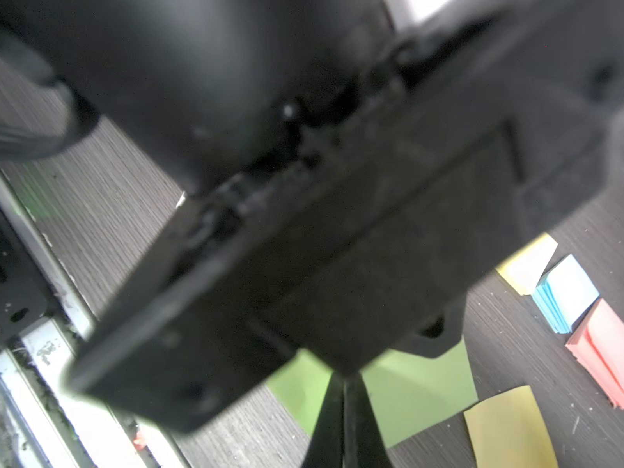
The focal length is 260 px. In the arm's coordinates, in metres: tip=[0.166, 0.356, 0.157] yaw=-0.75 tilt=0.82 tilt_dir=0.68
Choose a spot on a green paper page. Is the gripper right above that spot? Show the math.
Green paper page: at (419, 389)
Spot straight below the gripper: (325, 357)
Gap right in the picture ≈ 0.033 m
Gap up in the picture ≈ -0.005 m
Picture right, in the arm's axes = (cos(yaw), sin(yaw)) = (cos(-0.75), sin(-0.75)) = (0.732, -0.682)
Picture up, in the arm's axes = (-sin(yaw), cos(yaw)) = (0.682, 0.732)
Move = gap right × picture right + gap up × picture up = 0.033 × (0.732, -0.682) + (-0.005) × (0.682, 0.732) = (0.021, -0.026) m
New position = tip + move = (0.166, 0.356) + (0.021, -0.026) = (0.187, 0.330) m
Length of the move = √(0.021² + (-0.026)²) = 0.033 m
Lined up (within 0.02 m)? 0.033 ≥ 0.02, so no
